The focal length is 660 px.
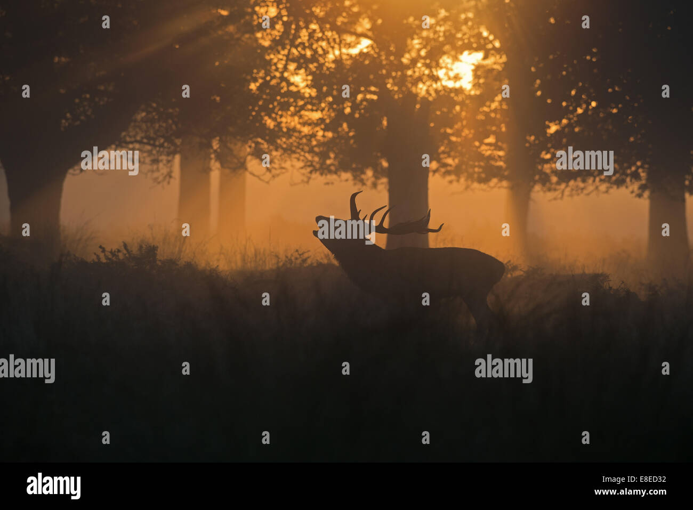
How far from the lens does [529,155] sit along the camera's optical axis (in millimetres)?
17594

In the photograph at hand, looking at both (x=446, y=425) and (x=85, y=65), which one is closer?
(x=446, y=425)

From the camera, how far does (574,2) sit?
15633 millimetres

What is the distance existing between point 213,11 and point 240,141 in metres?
3.72

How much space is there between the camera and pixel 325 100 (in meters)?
17.9

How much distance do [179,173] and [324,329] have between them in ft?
74.0

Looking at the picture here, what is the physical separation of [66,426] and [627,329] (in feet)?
18.9

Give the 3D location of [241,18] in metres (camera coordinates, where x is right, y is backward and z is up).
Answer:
(-2.73, -17.16, 6.18)

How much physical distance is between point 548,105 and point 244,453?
13.6 m

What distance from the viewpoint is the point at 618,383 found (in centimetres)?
604

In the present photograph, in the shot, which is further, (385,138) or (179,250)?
(385,138)

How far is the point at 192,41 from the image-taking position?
1695 cm

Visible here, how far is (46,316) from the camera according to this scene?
7988mm

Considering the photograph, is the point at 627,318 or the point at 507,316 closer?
the point at 507,316

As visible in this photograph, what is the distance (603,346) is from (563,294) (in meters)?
3.03

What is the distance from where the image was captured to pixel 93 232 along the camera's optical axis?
1984 cm

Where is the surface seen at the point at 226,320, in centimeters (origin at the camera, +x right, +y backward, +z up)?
(-120, -654, -65)

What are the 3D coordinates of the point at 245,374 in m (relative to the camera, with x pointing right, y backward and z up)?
(-0.95, -6.18, -1.12)

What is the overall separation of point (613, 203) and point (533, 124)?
75.4 feet

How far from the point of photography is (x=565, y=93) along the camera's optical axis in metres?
16.2

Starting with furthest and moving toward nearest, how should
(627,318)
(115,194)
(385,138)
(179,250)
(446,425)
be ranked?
(115,194) → (385,138) → (179,250) → (627,318) → (446,425)

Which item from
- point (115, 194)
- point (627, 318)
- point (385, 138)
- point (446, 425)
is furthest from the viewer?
point (115, 194)

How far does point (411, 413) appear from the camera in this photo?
232 inches
